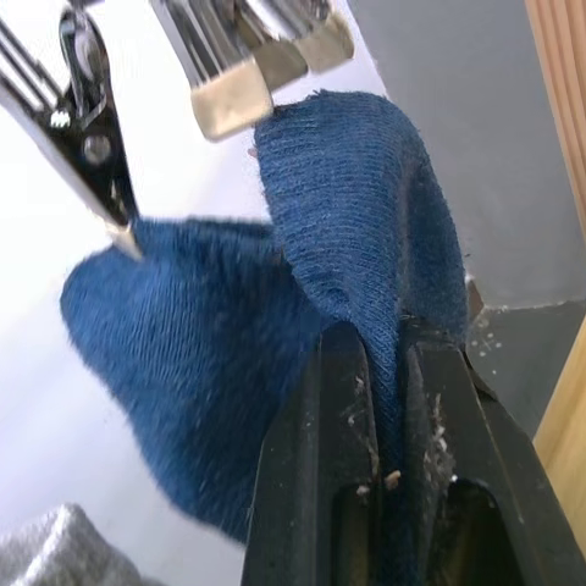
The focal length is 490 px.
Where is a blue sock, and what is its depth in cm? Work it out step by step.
Position in the image: (181, 354)
Edges: (219, 527), (307, 100)
Size in the image = √((307 − 219)² + (527 − 100)²) = 436 px
Physical size ≈ 9.2 cm
Depth = focal length × physical size / size in the image = 490 × 9.2 / 436 = 10.3 cm
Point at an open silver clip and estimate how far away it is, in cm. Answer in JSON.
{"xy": [235, 104], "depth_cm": 9.8}
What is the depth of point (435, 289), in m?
0.117
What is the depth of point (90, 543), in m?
0.088
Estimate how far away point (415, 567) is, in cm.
6.5
